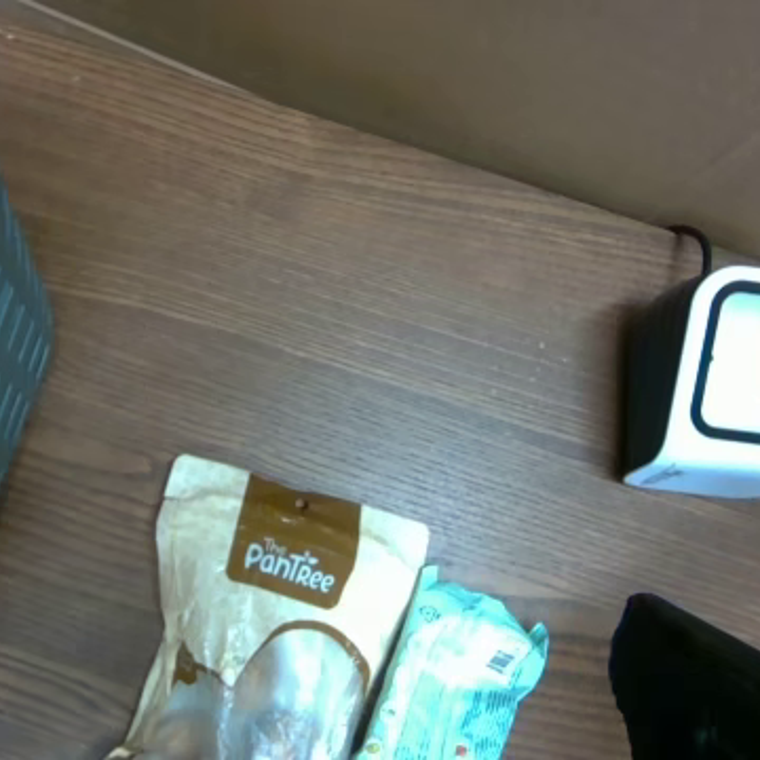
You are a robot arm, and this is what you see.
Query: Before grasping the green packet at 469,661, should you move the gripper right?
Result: Yes.
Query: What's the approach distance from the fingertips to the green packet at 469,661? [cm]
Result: Roughly 19.8cm.
